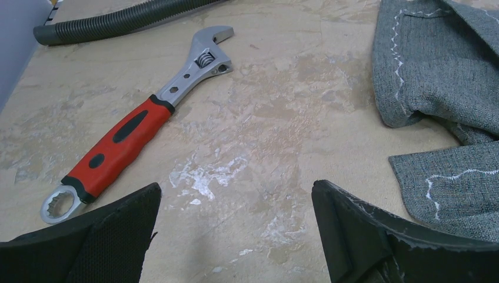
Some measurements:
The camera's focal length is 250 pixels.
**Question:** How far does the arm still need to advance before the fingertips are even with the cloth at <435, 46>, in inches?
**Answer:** 6.2 inches

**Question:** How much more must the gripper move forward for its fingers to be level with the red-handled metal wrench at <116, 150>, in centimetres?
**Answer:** 5.9 centimetres

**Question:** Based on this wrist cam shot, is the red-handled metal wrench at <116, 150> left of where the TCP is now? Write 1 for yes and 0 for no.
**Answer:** 1

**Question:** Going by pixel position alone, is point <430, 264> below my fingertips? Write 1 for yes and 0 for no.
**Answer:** 1

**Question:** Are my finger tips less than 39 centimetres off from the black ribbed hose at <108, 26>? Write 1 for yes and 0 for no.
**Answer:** 1

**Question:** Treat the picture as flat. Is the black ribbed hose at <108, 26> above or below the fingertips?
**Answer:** Above

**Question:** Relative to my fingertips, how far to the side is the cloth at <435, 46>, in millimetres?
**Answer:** Right 189 millimetres

